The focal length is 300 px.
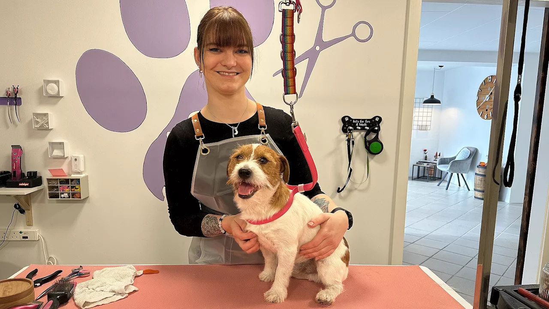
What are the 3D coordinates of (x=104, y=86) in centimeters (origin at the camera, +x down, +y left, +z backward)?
(-42, 104, -184)

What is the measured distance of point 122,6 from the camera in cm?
180

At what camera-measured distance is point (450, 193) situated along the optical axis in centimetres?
709

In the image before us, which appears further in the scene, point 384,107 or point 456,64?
point 456,64

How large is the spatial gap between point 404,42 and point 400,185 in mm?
926

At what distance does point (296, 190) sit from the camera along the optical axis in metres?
1.05

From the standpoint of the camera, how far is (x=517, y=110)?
2.29 feet

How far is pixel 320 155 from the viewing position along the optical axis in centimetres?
201

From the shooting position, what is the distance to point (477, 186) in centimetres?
698

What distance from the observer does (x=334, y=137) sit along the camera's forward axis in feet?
6.57

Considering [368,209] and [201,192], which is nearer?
[201,192]

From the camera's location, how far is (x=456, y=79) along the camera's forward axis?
855cm

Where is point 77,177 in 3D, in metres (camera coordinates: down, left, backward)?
(0.14, 1.21, -1.86)

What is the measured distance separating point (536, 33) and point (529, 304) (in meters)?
6.14

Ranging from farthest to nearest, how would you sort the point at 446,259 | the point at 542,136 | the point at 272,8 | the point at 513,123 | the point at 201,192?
the point at 446,259 → the point at 542,136 → the point at 272,8 → the point at 201,192 → the point at 513,123

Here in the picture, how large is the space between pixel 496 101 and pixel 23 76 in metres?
2.34

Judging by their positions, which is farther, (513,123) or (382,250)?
(382,250)

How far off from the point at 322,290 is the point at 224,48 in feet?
3.07

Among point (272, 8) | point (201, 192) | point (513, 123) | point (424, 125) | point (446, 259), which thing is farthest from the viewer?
point (424, 125)

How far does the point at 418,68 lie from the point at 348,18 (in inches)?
326

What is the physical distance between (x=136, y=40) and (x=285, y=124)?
1.17 meters

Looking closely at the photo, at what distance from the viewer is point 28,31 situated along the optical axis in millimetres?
1786

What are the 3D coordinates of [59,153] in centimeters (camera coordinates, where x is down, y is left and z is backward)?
(-1, 133, -187)
